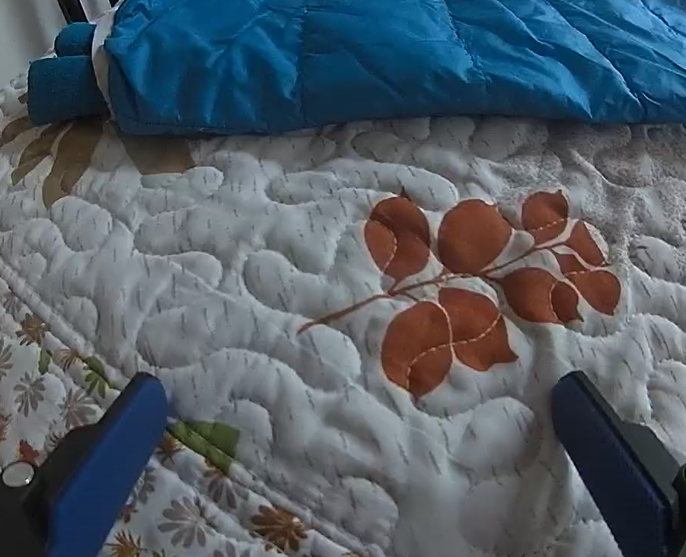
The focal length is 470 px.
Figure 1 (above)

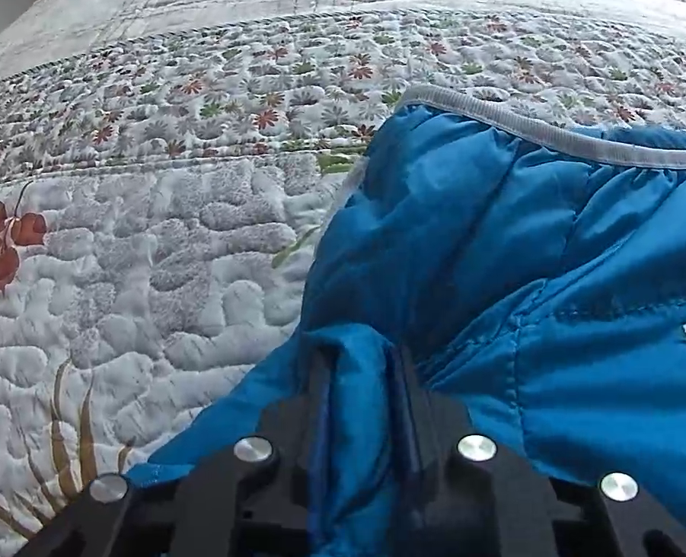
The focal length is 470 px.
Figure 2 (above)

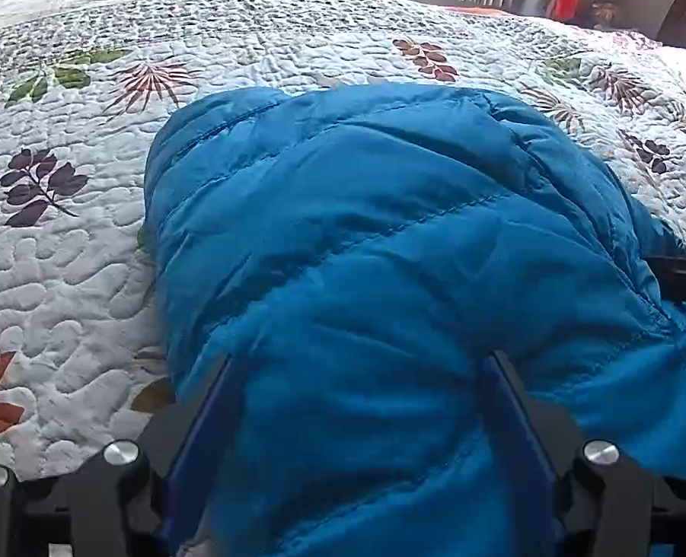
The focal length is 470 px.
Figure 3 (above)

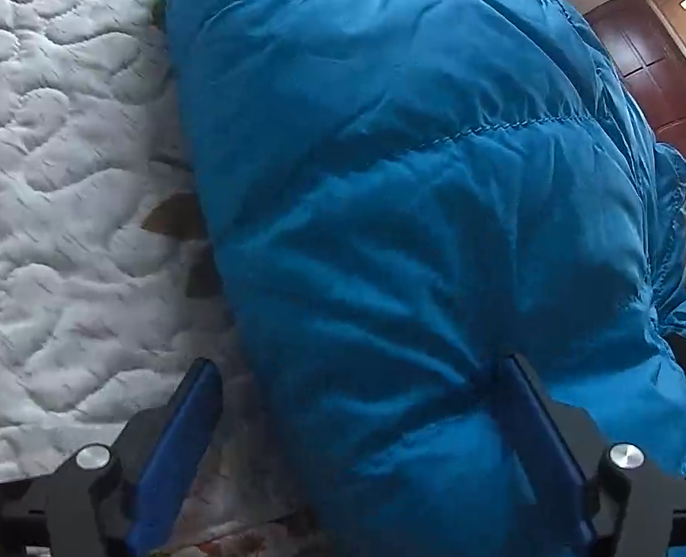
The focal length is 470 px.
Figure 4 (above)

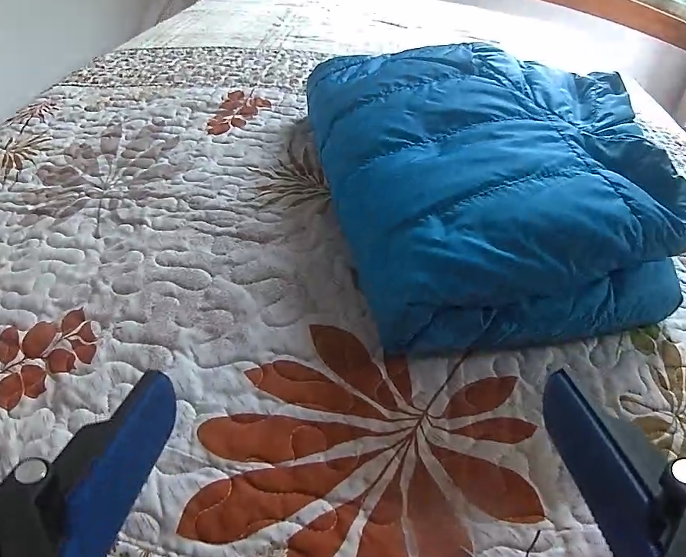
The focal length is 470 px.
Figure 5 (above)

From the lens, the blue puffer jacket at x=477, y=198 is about 24.2 cm away.
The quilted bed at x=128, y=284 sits 29.2 cm from the camera.
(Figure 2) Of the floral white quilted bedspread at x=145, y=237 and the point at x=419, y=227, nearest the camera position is the point at x=419, y=227.
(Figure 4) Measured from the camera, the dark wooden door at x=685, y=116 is 175.9 cm away.
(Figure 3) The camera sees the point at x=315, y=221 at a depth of 13.9 cm.
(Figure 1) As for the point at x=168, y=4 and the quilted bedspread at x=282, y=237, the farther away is the point at x=168, y=4.
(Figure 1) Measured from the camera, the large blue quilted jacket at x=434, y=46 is 15.7 cm away.
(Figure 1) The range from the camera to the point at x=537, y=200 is 14.0 cm.
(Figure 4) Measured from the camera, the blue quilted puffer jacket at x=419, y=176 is 11.0 cm away.
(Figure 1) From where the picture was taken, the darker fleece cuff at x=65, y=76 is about 16.6 cm away.
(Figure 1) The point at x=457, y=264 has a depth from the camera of 13.0 cm.
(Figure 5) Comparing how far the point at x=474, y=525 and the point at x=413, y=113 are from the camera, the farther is the point at x=413, y=113.
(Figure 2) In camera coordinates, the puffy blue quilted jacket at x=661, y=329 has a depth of 10.2 cm.
